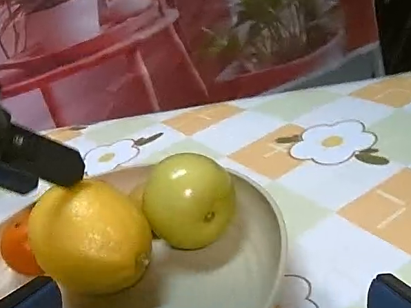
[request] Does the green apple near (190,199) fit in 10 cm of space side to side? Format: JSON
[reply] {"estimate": true}
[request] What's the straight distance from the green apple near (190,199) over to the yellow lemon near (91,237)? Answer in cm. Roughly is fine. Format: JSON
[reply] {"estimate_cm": 5}
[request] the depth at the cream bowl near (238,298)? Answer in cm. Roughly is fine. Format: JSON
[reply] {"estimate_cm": 22}
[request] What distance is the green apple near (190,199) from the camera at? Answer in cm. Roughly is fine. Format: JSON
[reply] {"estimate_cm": 24}
